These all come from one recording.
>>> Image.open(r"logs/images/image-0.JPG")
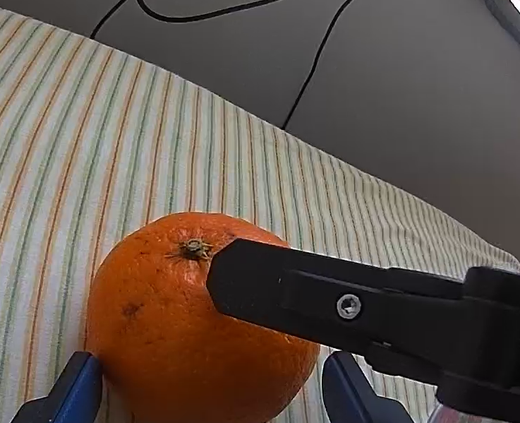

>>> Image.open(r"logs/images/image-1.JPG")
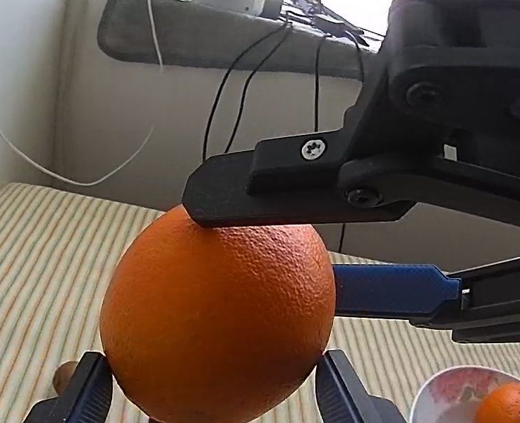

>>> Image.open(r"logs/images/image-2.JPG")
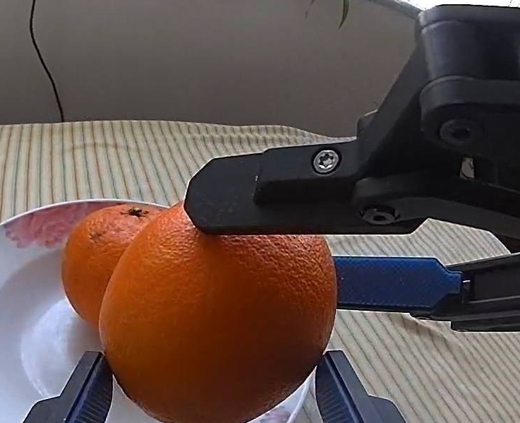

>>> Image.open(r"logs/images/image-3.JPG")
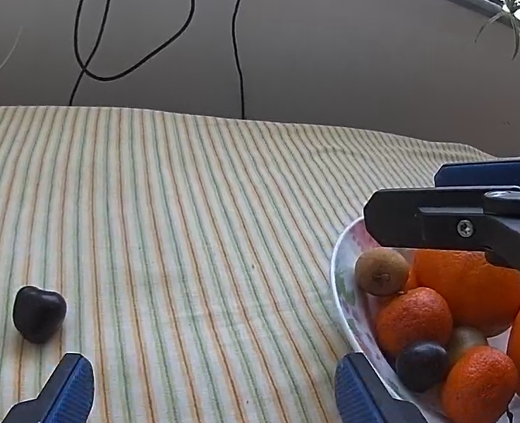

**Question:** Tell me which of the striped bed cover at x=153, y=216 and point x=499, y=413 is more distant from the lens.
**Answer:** striped bed cover at x=153, y=216

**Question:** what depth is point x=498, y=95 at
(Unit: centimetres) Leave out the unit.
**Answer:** 63.0

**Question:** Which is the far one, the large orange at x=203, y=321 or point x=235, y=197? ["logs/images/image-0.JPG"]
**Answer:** point x=235, y=197

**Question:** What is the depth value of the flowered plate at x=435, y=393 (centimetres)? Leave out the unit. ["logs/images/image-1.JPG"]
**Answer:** 25.5

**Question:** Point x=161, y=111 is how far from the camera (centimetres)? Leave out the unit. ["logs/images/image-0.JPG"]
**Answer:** 22.0

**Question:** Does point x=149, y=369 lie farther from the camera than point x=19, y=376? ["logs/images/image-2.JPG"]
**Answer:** No

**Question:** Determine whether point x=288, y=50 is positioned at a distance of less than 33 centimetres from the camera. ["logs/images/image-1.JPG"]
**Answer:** No

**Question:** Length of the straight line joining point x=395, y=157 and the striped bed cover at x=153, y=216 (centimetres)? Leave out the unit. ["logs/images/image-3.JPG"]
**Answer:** 25.6

